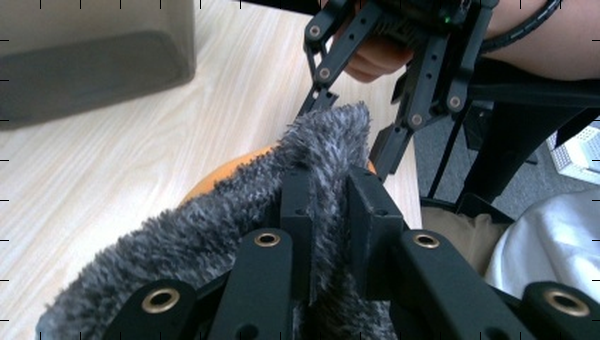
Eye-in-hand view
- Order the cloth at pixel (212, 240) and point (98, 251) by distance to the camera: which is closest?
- Of the two, the cloth at pixel (212, 240) and point (98, 251), the one nearest the camera is the cloth at pixel (212, 240).
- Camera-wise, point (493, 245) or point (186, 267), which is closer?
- In this photo, of point (493, 245) and point (186, 267), the one closer to the camera is point (186, 267).
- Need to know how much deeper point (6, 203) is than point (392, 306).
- Seen from the camera, point (6, 203) lies further off than point (392, 306) by about 15.5 cm.
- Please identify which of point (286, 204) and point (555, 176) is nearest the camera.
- Looking at point (286, 204) and point (555, 176), what sits nearer the lens is point (286, 204).
